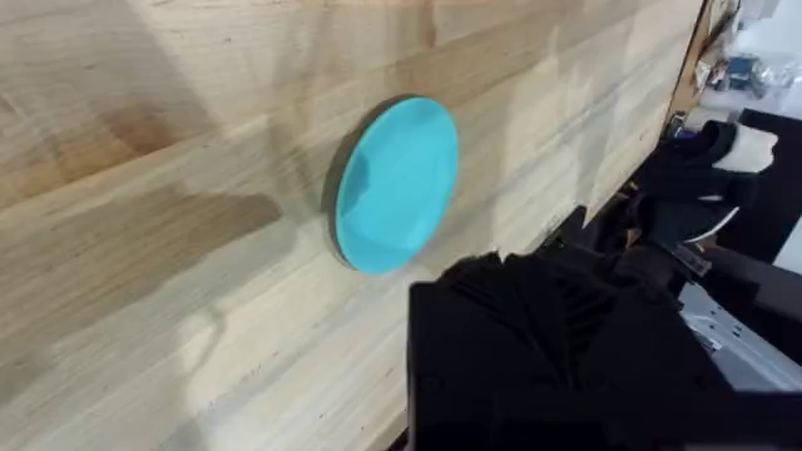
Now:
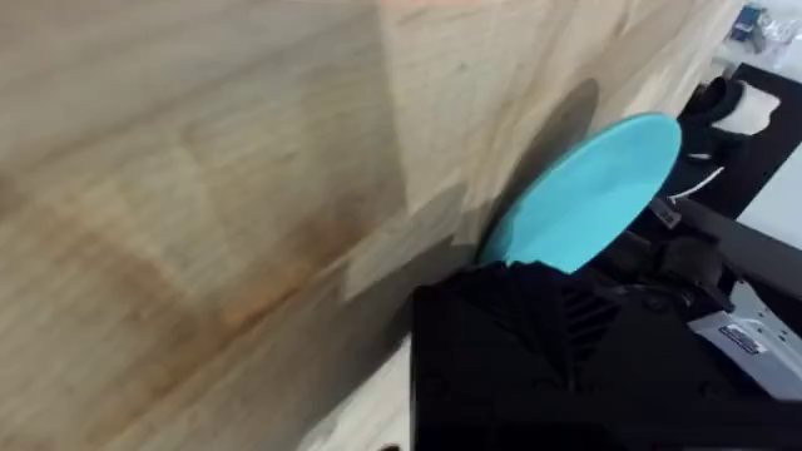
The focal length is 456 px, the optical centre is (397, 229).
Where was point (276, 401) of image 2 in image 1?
[129, 253]
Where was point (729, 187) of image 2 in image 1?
[758, 230]
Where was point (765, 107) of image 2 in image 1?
[763, 143]
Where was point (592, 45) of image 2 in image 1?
[396, 48]
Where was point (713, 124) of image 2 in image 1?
[714, 165]
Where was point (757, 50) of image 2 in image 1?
[758, 96]
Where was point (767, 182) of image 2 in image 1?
[797, 221]
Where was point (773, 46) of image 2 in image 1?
[774, 91]
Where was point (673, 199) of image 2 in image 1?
[698, 246]
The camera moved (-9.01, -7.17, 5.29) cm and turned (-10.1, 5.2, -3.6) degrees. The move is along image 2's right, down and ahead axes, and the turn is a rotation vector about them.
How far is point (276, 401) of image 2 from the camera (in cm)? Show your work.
Same point in image 1: (129, 253)
Lens distortion: small
Without the rotation = (129, 253) rotated by (10.1, -5.2, 3.6) degrees = (68, 152)
Shift in y = 152 - 401 = -249 px
Pixels from centre = 152 - 229 = -77 px
Depth = (focal length * move down - pixels from centre * move ahead) / shift = (456 * (-7.17) - (-77) * 5.29) / (-249) = (-3269.52 - (-407.33)) / (-249) = -2862.19 / (-249) = 11.5 cm
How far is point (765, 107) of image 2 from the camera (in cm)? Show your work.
Same point in image 1: (763, 143)
Lens distortion: small
Without the rotation = (763, 143) rotated by (10.1, -5.2, 3.6) degrees = (720, 87)
Shift in x = 720 - 765 = -45 px
Pixels from centre = 720 - 397 = 323 px
Depth = (focal length * move right - pixels from centre * move ahead) / shift = (456 * (-9.01) - 323 * 5.29) / (-45) = (-4108.56 - 1708.67) / (-45) = -5817.23 / (-45) = 129.3 cm
